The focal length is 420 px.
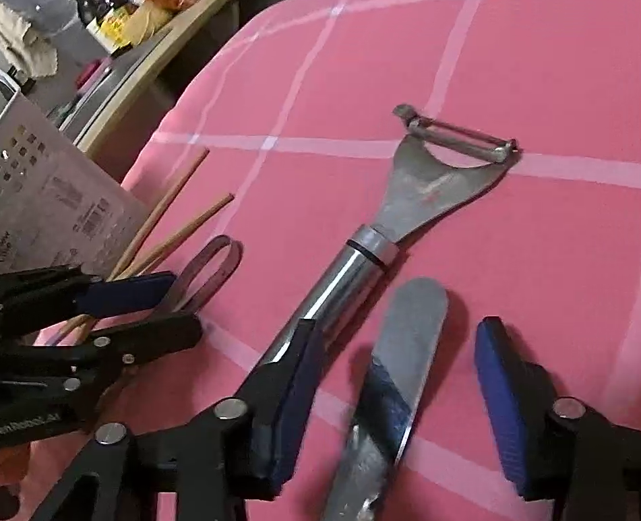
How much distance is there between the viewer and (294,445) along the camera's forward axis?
8.8cm

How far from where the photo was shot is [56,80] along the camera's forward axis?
32.20 inches

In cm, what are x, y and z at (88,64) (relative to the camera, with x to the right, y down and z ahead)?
(-62.7, -47.7, 86.8)

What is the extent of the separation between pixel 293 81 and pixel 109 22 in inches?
29.11

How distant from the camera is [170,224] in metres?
0.262

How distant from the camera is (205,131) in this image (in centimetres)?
29.6

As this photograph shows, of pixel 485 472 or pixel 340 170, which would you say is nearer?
pixel 485 472

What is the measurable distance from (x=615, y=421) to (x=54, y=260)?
1.005ft

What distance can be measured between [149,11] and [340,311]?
79.6cm

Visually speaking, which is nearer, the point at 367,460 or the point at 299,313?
the point at 367,460

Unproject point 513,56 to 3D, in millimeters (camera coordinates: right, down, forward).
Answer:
(81, -88, 149)

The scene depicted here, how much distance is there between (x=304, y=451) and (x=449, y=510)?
0.055 m

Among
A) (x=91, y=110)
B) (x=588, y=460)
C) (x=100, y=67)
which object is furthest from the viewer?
(x=100, y=67)

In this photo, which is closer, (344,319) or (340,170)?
(344,319)

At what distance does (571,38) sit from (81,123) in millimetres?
865

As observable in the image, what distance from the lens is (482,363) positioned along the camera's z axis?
10.3 centimetres

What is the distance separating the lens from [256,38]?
315 millimetres

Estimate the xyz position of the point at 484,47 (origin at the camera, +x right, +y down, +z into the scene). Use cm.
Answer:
(7.2, -9.7, 16.0)

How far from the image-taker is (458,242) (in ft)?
0.442

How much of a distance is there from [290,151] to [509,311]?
0.147m

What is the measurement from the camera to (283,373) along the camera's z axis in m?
0.097

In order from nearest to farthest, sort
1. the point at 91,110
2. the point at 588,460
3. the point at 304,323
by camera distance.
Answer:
the point at 588,460 < the point at 304,323 < the point at 91,110

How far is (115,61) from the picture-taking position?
2.622ft
